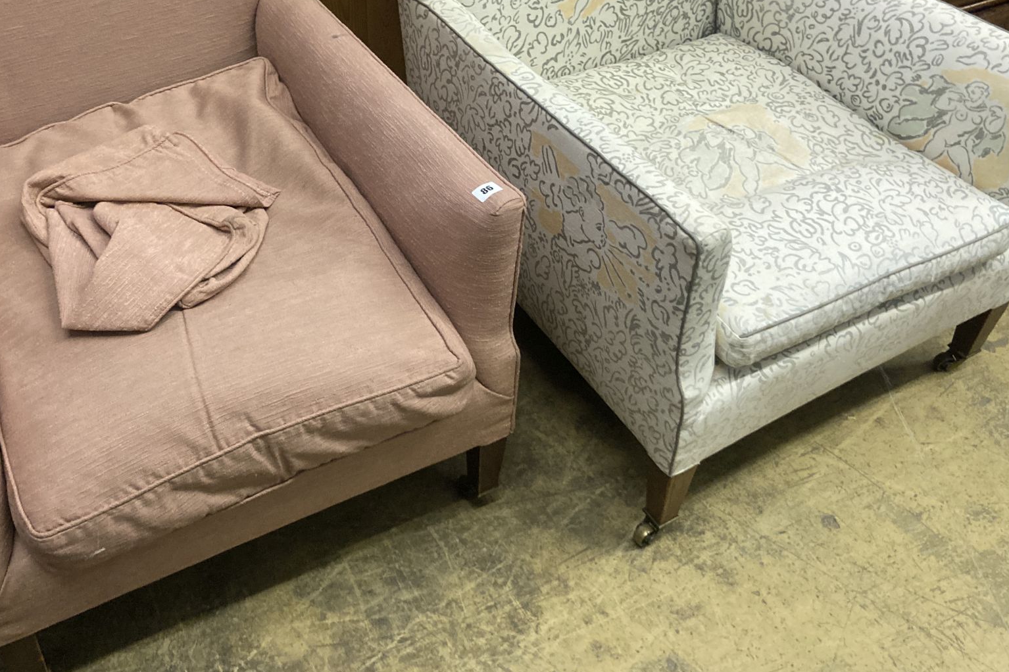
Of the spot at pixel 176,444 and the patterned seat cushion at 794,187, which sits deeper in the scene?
patterned seat cushion at 794,187
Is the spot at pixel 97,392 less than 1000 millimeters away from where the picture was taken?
Nope.
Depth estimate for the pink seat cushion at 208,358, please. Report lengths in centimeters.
142.0
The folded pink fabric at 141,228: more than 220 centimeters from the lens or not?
Nope.
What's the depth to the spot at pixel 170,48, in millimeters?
1771
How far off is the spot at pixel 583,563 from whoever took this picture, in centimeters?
168.5
